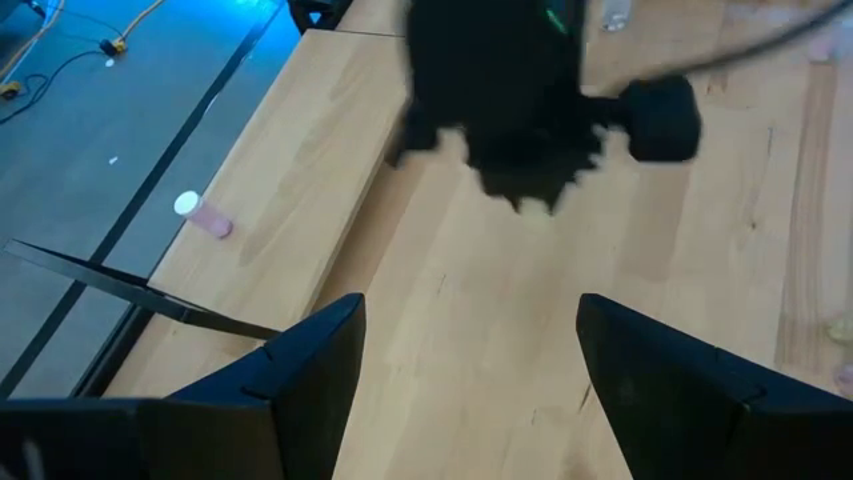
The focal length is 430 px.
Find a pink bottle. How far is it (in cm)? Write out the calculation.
Position in the image: (193, 208)
Endpoints: (177, 197), (231, 230)
Apparent size = √((231 - 177)² + (230 - 197)²) = 63 px
True size ≈ 6.5 cm
Distance from the camera = focal length · true size / apparent size = 430 · 6.5 / 63 = 44.4 cm
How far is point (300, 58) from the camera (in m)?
0.59
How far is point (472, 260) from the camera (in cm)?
46.4
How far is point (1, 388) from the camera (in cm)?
156.2
